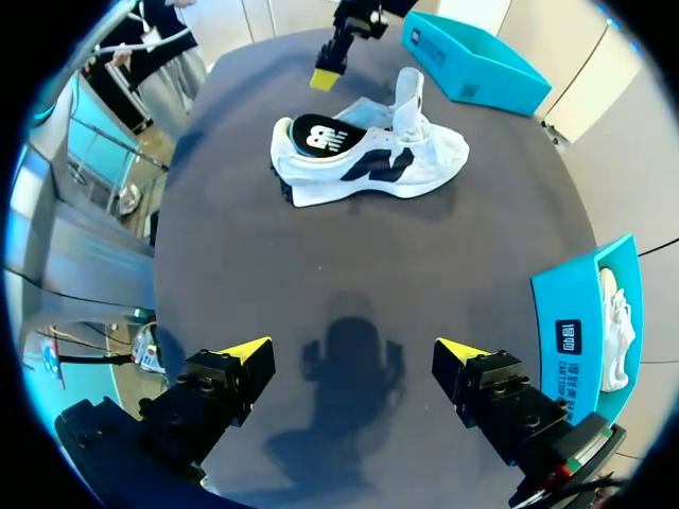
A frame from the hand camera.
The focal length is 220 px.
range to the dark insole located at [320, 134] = 23 cm
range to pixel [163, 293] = 28 cm
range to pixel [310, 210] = 31 cm
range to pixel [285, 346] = 27 cm
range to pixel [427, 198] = 32 cm
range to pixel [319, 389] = 26 cm
